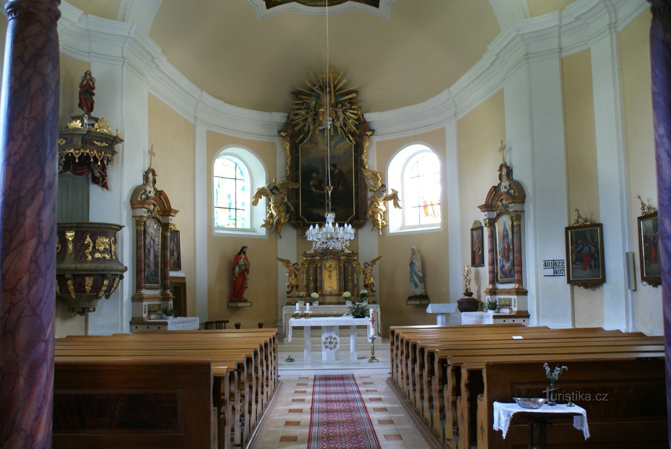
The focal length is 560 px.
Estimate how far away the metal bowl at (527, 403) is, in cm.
373.4
